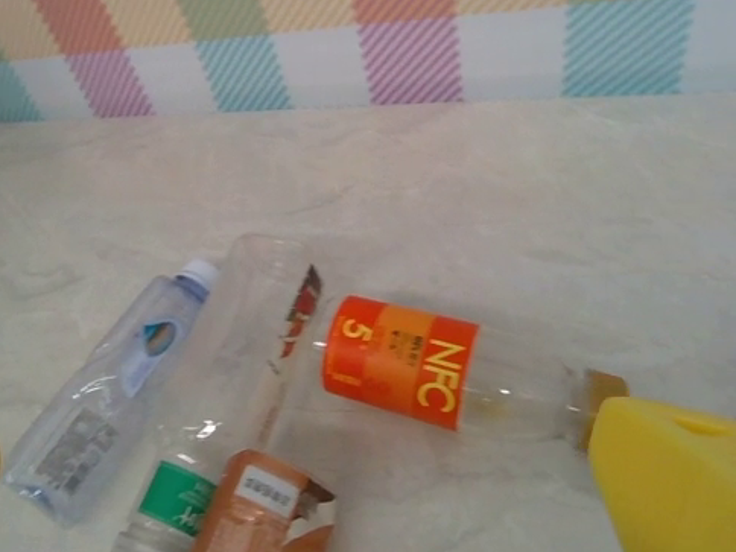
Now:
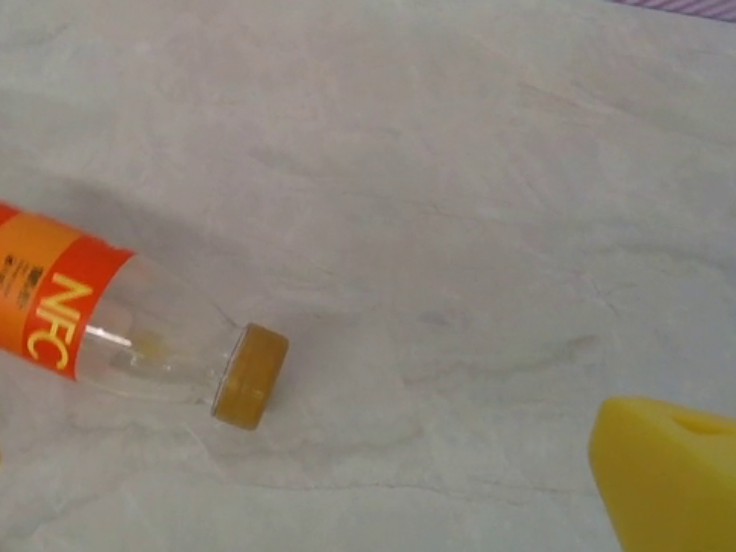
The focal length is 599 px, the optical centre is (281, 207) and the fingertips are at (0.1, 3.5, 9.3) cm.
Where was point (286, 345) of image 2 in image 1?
[624, 383]
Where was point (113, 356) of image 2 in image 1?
[485, 400]
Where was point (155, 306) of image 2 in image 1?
[510, 360]
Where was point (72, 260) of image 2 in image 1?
[440, 330]
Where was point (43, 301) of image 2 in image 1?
[428, 359]
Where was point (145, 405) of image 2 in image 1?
[506, 449]
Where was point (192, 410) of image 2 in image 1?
[549, 448]
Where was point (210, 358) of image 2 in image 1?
[562, 397]
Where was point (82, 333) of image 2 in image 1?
[463, 380]
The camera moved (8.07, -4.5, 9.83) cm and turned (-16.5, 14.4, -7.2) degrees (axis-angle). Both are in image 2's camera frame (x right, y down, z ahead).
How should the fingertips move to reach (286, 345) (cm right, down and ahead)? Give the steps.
In image 1: (624, 383)
Lens distortion: small
With the camera's turn undone = (624, 383) rotated by (16.5, -14.4, 7.2) degrees = (425, 224)
Shift in x = 425 - 286 = 139 px
Pixels from centre = 425 - 281 = 144 px
Depth = (focal length * move right - pixels from centre * move ahead) / shift = (599 * 8.07 - 144 * 9.83) / 139 = (4833.93 - 1415.52) / 139 = 3418.41 / 139 = 24.6 cm
Right of the camera = (x - centre x) * depth / focal length = (286 - 281) * 24.6 / 599 = 0.2 cm
Down from the camera = (y - centre y) * depth / focal length = (345 - 207) * 24.6 / 599 = 5.7 cm
From the fingertips = (right, down, depth) - fingertips = (0.2, 5.7, 24.6) - (0.1, 3.5, 9.3) = (0.1, 2.2, 15.3) cm
Is that point where the fingertips would close? no
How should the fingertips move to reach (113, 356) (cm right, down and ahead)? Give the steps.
In image 1: (485, 400)
Lens distortion: small
With the camera's turn undone = (485, 400) rotated by (16.5, -14.4, 7.2) degrees = (308, 229)
Shift in x = 308 - 113 = 195 px
Pixels from centre = 308 - 281 = 27 px
Depth = (focal length * move right - pixels from centre * move ahead) / shift = (599 * 8.07 - 27 * 9.83) / 195 = (4833.93 - 265.41) / 195 = 4568.52 / 195 = 23.4 cm
Right of the camera = (x - centre x) * depth / focal length = (113 - 281) * 23.4 / 599 = -6.6 cm
Down from the camera = (y - centre y) * depth / focal length = (356 - 207) * 23.4 / 599 = 5.8 cm
From the fingertips = (right, down, depth) - fingertips = (-6.6, 5.8, 23.4) - (0.1, 3.5, 9.3) = (-6.7, 2.3, 14.1) cm
Is that point where the fingertips would close? no
